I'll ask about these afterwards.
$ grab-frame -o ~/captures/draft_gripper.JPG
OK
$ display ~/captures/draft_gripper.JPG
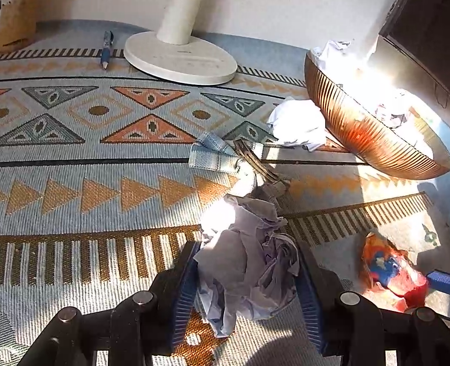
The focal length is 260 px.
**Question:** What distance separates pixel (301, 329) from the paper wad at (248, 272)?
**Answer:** About 0.074 meters

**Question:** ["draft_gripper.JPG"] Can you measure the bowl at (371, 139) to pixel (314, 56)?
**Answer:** About 0.115 meters

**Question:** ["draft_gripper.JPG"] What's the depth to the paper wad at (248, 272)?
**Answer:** About 0.096 meters

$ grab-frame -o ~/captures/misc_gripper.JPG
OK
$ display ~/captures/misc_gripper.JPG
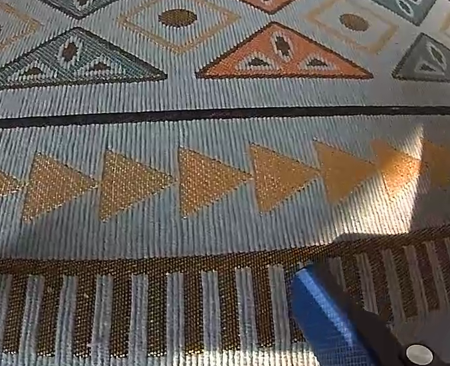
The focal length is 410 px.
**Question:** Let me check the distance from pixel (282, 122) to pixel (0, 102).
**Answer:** About 0.116 meters

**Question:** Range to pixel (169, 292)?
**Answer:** About 0.118 meters

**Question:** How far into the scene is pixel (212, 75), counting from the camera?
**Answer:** About 0.169 meters

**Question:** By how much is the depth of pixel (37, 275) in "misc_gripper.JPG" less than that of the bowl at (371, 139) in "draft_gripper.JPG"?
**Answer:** 0.124 meters

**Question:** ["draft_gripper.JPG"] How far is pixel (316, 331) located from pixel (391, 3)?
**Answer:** About 0.675 meters

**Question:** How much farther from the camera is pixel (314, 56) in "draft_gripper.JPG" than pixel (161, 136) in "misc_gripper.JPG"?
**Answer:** 0.113 meters

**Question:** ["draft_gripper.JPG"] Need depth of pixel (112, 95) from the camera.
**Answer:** About 0.228 meters

